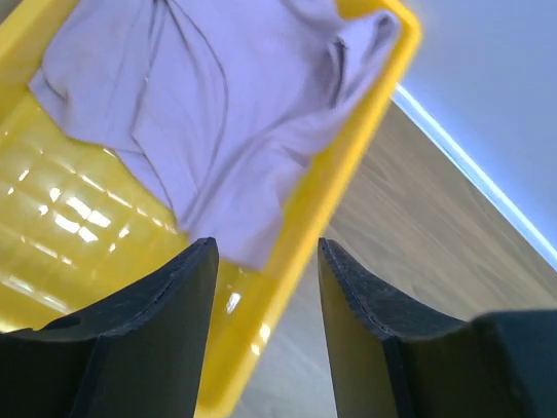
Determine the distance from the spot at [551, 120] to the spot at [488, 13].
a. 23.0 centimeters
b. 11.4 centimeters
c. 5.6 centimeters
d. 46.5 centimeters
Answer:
b. 11.4 centimeters
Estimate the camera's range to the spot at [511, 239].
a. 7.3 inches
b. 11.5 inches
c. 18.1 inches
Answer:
c. 18.1 inches
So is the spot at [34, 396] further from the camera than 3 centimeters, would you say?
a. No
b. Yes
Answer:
b. Yes
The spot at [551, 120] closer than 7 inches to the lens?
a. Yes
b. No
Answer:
b. No
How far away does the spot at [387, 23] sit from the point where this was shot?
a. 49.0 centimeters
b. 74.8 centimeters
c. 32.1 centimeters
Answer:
c. 32.1 centimeters
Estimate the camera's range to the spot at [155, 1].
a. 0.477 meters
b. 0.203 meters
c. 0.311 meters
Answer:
c. 0.311 meters
